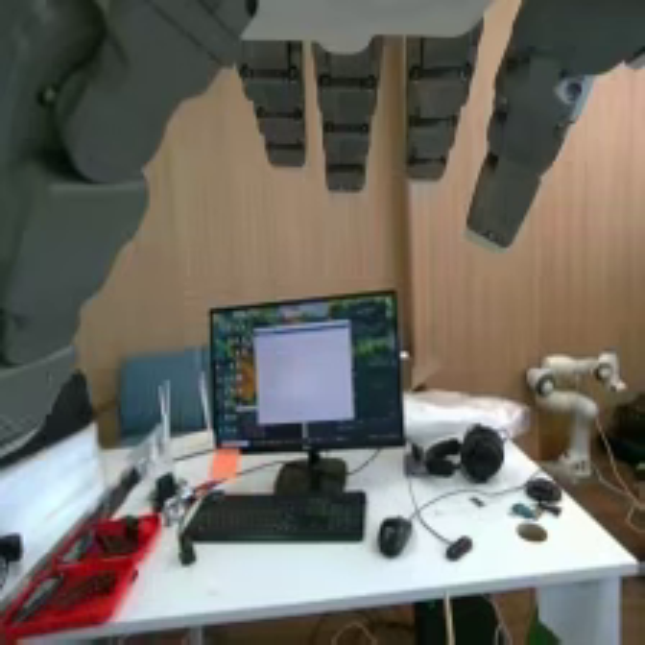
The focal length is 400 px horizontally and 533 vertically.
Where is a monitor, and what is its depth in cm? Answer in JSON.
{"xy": [306, 372], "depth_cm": 108.9}
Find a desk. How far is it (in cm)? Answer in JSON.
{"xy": [430, 562], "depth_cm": 79.0}
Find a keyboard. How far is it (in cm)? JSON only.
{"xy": [277, 519], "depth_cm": 94.0}
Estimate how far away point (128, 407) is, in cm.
245.4
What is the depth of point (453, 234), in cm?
253.5
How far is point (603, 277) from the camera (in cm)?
263.0
